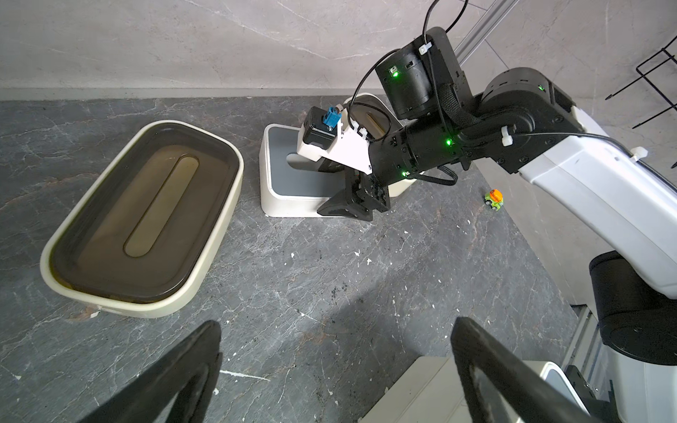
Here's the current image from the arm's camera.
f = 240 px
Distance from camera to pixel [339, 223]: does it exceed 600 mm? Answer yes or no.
no

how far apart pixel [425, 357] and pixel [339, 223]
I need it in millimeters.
231 mm

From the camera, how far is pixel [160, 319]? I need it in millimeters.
268 mm

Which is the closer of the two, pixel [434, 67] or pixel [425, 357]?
pixel [434, 67]

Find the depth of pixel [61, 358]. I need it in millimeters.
227 mm

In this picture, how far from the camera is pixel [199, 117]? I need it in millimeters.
384 mm

